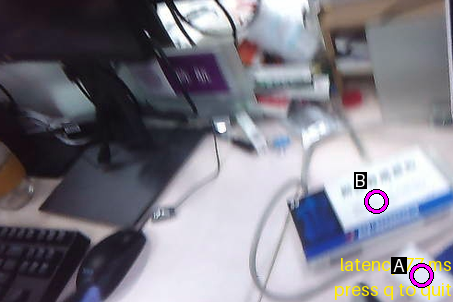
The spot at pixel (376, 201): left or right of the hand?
The spot at pixel (376, 201) is positioned to the gripper's right.

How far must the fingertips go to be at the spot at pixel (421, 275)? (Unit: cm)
The distance separating the spot at pixel (421, 275) from the fingertips is 39.6 cm.

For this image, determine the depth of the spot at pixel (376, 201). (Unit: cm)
The spot at pixel (376, 201) sits 50.6 cm from the camera.

